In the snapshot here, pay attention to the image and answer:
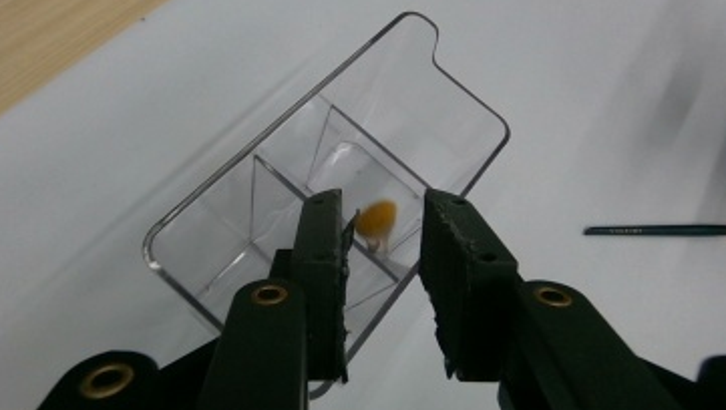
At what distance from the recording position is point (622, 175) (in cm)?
29.8

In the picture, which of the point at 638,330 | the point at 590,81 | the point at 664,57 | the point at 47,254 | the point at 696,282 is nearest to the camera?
the point at 47,254

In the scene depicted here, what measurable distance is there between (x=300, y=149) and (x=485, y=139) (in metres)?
0.077

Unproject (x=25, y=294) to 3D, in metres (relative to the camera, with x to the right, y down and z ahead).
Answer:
(-0.151, 0.040, 0.188)

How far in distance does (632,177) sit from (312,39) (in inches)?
9.14

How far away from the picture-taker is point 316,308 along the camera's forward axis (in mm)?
78

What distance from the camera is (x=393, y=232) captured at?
240mm

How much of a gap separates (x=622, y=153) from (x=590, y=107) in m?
0.039

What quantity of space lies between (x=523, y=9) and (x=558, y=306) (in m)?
0.323

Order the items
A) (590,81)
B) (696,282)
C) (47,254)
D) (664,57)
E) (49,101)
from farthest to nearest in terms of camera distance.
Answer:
(664,57) → (590,81) → (696,282) → (49,101) → (47,254)

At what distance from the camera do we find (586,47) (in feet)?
1.097

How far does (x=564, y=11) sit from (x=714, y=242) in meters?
0.198

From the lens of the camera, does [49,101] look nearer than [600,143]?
Yes

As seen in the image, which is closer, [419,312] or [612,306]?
[419,312]

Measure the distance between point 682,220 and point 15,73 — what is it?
1.407 ft

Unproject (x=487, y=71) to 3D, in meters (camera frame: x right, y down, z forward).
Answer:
(0.085, -0.092, 0.301)

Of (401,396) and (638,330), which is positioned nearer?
(401,396)

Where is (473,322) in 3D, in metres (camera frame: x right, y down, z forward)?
(0.020, 0.021, 0.079)

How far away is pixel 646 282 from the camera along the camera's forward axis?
272mm

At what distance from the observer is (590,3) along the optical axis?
1.162ft

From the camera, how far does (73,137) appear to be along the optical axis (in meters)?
0.217

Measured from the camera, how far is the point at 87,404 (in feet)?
0.173

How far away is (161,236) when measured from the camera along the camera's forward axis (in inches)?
4.55
